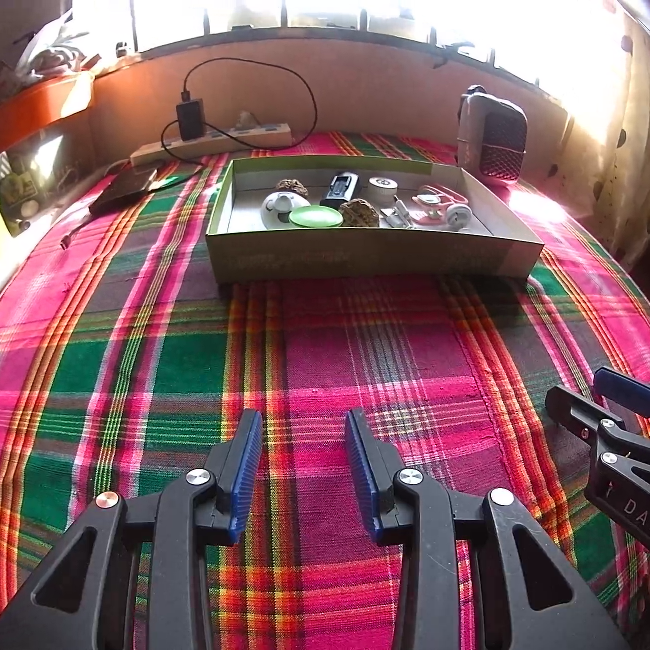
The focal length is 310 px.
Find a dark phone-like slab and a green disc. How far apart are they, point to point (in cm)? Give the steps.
Dark phone-like slab: at (125, 190), depth ≈ 28.4 cm
Green disc: at (315, 216), depth ≈ 17.9 cm
Offset across the image ≈ 23.3 cm
Depth offset = 28.4 - 17.9 = 10.5 cm
Distance = sqrt(offset across the image^2 + depth offset^2) = sqrt(23.3^2 + 10.5^2) = 25.6 cm
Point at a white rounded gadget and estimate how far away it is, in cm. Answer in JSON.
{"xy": [281, 205], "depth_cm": 20.8}
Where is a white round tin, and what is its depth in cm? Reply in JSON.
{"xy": [383, 186], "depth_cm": 24.5}
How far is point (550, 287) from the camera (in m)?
0.194
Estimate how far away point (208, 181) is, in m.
0.302
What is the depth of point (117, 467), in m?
0.112
